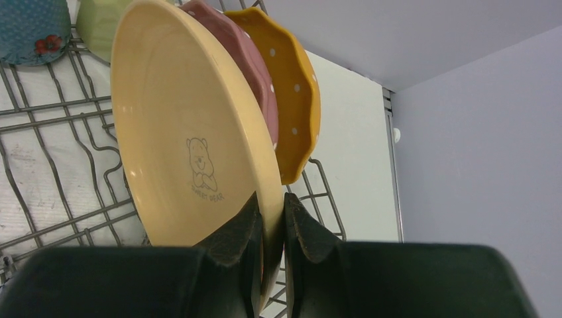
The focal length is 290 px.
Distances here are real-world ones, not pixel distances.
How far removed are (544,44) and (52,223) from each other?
78.8 cm

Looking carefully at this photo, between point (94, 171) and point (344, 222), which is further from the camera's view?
point (344, 222)

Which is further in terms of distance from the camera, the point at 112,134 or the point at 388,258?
the point at 112,134

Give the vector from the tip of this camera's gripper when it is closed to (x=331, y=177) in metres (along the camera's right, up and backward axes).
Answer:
(0.098, -0.017, -0.372)

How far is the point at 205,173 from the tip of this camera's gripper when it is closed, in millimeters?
61

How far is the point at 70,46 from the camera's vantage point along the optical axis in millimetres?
310

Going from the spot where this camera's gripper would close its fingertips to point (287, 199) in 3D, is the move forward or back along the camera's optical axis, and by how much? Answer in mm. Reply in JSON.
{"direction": "back", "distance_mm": 27}

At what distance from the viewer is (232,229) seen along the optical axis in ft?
0.294

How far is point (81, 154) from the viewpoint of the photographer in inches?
11.78

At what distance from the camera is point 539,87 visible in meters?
0.513

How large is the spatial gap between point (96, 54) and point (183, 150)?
8.11 inches

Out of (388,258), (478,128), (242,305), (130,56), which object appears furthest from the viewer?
(478,128)

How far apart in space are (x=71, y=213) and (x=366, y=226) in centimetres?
46.7

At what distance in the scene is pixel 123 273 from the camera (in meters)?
0.031

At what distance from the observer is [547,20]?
487 mm

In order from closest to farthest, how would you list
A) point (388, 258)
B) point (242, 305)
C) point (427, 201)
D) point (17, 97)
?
point (388, 258)
point (242, 305)
point (17, 97)
point (427, 201)

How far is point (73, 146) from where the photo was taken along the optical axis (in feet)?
0.971

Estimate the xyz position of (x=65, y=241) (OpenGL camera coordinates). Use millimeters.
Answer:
(-205, -80, -274)

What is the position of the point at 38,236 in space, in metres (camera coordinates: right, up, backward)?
(-0.223, -0.072, -0.263)

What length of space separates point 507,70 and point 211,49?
0.658m

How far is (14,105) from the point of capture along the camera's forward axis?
26.9 cm

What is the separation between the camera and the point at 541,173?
0.496 metres

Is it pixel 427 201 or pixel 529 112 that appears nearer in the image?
pixel 529 112

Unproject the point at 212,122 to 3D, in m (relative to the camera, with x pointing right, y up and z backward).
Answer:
(-0.039, 0.021, -0.168)

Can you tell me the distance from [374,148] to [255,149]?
0.551m

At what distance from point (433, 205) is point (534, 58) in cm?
33.3

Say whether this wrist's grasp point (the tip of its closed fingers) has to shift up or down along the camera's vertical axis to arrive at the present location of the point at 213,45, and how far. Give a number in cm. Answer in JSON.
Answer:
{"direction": "up", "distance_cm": 6.7}
